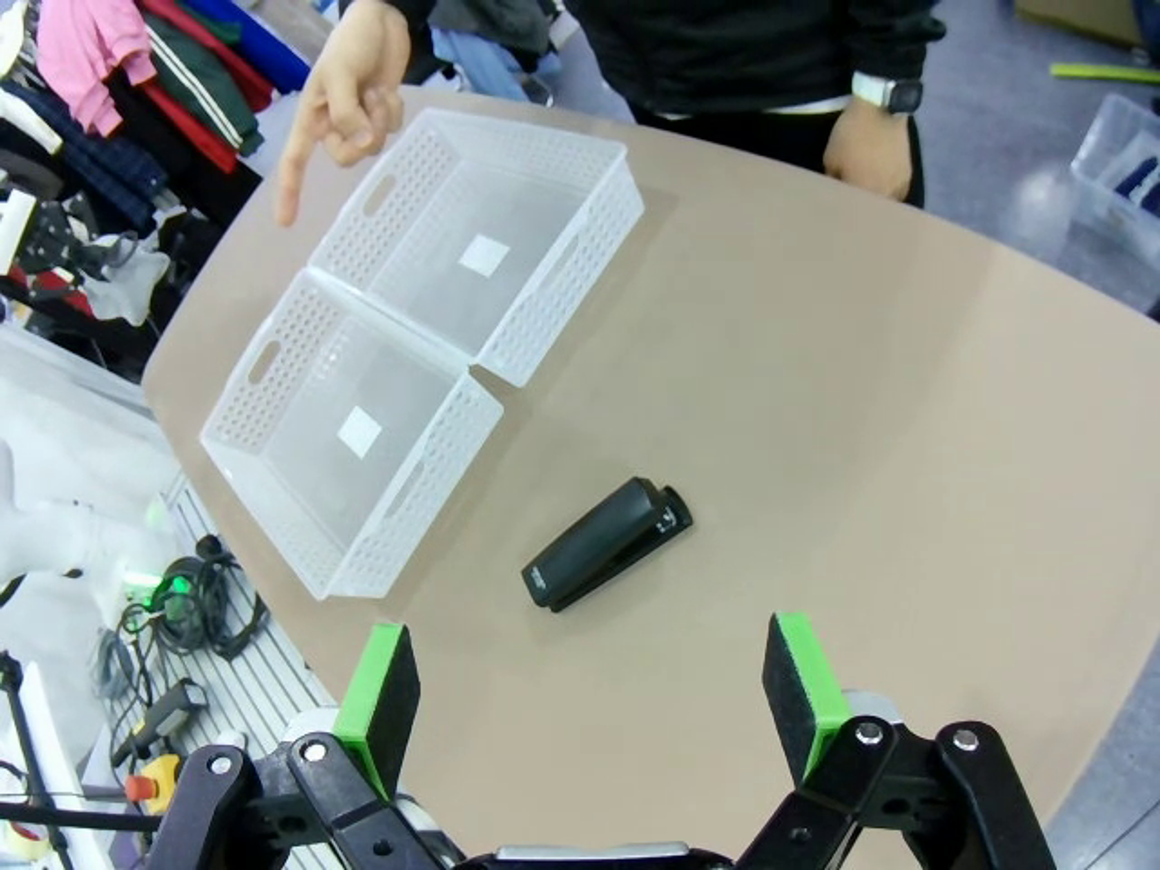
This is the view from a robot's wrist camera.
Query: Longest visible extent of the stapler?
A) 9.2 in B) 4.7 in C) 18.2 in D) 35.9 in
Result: B)
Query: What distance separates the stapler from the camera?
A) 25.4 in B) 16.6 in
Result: B)
